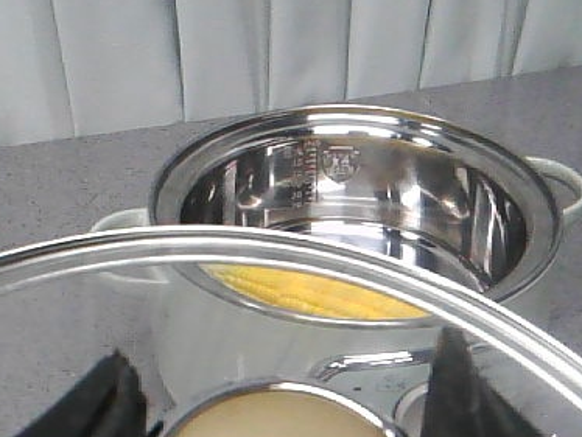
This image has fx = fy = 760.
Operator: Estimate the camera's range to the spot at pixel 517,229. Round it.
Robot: Approximately 44 cm
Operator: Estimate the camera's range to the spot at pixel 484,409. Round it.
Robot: Approximately 10 cm
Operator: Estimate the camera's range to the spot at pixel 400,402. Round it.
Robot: Approximately 34 cm
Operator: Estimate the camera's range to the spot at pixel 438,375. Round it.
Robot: Approximately 12 cm
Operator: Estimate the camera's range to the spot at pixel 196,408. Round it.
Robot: Approximately 10 cm
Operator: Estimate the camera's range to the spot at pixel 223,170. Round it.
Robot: Approximately 49 cm
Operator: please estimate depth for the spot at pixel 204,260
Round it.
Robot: Approximately 21 cm
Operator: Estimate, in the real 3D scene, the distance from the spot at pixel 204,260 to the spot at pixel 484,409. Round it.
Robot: Approximately 13 cm
